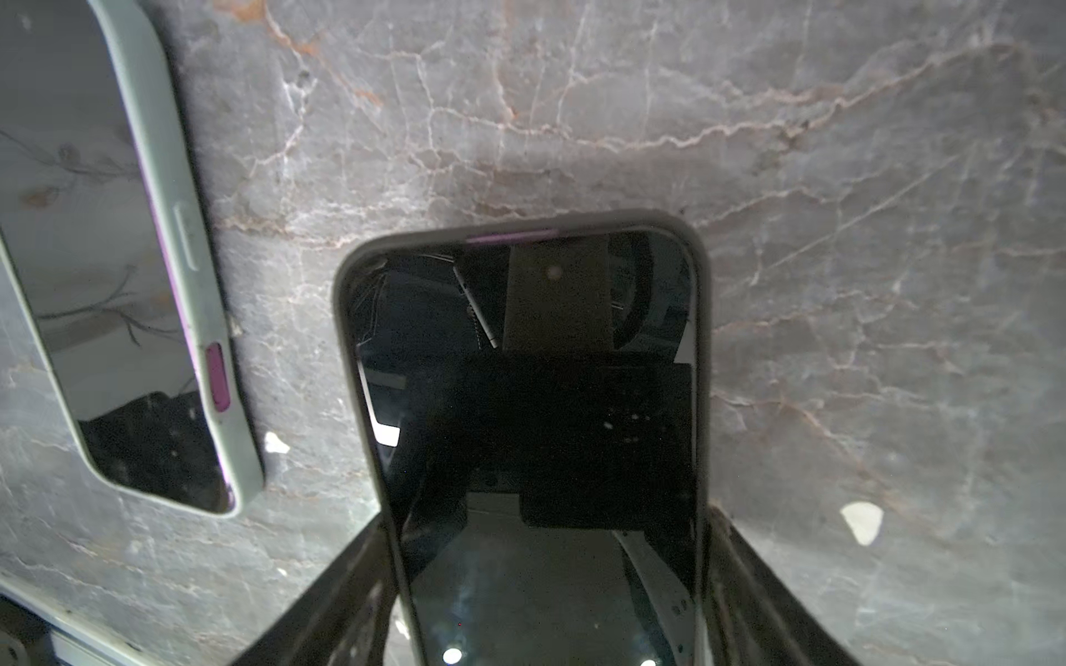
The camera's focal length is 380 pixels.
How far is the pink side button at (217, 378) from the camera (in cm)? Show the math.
Physical size ≈ 2.1 cm
Edge pixels: (212, 344), (223, 411)
Apparent size = √((223 - 212)² + (411 - 344)²) = 68 px
Distance = focal length · physical size / apparent size = 380 · 2.1 / 68 = 11.7 cm
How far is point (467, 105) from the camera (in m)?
0.09
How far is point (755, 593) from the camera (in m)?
0.06
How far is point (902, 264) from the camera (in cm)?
7.8
